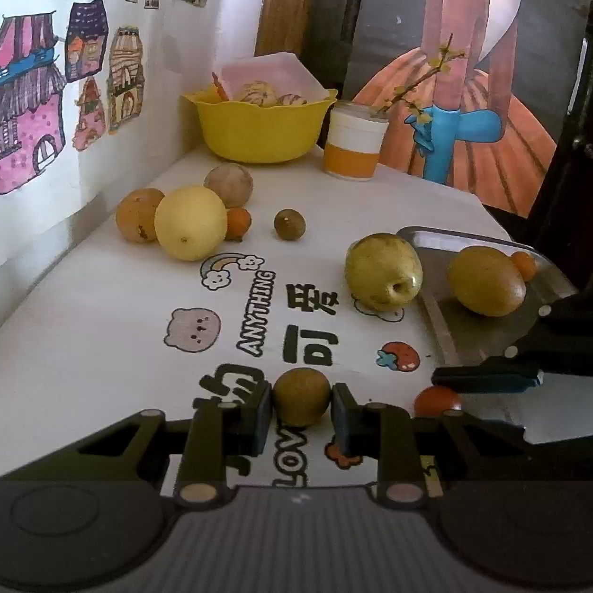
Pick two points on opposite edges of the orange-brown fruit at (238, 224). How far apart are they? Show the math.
Actual span ≈ 2.9 cm
Endpoints: (237, 241), (240, 207)
Span in the image = √((240 - 237)² + (241 - 207)²) = 34 px
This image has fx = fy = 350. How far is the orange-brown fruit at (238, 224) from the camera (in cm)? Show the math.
Depth = focal length · actual span / span in the image = 350 · 2.9 / 34 = 29.9 cm
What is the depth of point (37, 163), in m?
0.17
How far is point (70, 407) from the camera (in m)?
0.14
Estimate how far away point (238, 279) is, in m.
0.25
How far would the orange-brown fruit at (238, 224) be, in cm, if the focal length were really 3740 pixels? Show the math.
Depth = focal length · actual span / span in the image = 3740 · 2.9 / 34 = 319.0 cm
